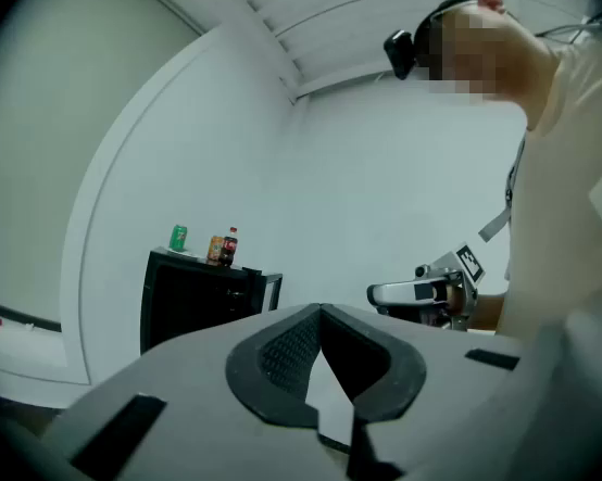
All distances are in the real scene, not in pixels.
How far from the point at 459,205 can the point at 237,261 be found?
1.35 meters

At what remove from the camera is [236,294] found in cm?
63.5

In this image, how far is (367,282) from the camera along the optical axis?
76.5 centimetres

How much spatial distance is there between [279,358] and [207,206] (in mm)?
1016

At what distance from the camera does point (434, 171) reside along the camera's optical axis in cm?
69.1

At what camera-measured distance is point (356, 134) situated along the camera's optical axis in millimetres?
990

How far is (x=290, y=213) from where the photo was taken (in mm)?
1098

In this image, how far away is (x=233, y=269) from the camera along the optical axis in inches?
23.23

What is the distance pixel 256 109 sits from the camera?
1.06m

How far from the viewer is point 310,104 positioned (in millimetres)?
1328

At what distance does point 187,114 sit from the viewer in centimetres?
68.7

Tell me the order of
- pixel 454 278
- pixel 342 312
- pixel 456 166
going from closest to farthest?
pixel 342 312
pixel 454 278
pixel 456 166

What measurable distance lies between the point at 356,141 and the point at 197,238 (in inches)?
46.85

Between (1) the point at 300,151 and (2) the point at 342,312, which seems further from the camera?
(1) the point at 300,151

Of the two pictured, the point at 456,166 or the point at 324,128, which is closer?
the point at 456,166

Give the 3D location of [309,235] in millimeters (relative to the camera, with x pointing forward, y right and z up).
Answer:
(994, 49, 33)

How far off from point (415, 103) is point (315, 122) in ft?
2.75

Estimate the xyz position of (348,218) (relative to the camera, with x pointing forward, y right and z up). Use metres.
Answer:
(0.892, 0.266, 0.121)

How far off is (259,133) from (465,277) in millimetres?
1423

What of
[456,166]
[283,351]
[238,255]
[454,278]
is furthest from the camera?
[238,255]

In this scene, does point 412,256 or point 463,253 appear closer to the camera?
point 463,253

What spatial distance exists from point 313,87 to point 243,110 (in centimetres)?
83.3

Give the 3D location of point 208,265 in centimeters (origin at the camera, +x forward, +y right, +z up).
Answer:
(53.1, -31.8, -8.9)
